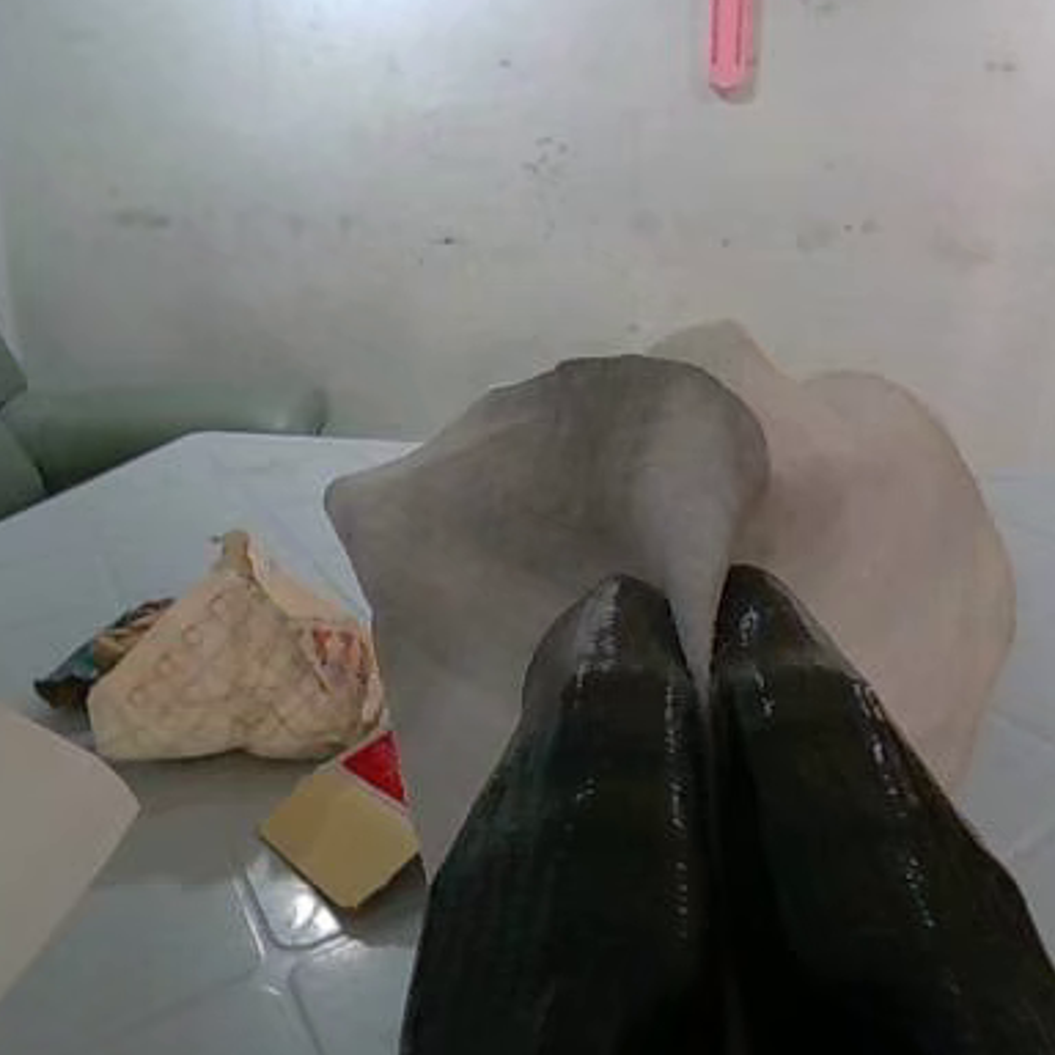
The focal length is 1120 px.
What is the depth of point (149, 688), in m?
0.43
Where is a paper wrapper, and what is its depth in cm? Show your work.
Location: (256, 666)
Endpoints: (155, 623), (308, 757)
Apparent size = sqrt((308 - 155)^2 + (757 - 623)^2) = 203 px
Actual size ≈ 7.9 cm
Depth = focal length * actual size / apparent size = 1120 * 7.9 / 203 = 43.6 cm
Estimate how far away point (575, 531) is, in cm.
10.9
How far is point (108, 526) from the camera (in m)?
0.79
